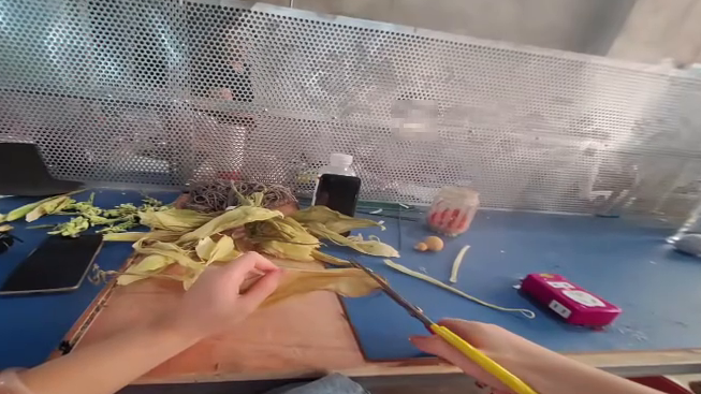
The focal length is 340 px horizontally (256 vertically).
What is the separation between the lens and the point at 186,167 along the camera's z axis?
2.473ft

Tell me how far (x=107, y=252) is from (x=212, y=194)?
0.942ft

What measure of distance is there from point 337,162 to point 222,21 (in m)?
0.418

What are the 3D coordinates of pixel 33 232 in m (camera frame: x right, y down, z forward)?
(-0.448, 0.066, 0.422)

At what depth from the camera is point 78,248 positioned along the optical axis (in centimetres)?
40.7

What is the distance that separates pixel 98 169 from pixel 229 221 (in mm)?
444

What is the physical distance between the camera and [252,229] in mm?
587

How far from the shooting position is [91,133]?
668mm

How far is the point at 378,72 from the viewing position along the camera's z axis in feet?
2.497

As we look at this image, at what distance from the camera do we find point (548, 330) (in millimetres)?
426

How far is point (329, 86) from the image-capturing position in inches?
29.84

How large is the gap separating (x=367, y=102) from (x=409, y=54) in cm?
14.3

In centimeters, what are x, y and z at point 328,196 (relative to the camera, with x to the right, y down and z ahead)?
(-8.8, -0.4, 127.3)

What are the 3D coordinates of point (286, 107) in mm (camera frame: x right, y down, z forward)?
(-144, -258, 753)

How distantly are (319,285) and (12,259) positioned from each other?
390 mm

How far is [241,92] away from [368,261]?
0.530 metres

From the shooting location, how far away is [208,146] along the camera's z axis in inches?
29.34

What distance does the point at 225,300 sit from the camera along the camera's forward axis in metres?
0.272

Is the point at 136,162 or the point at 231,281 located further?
the point at 136,162
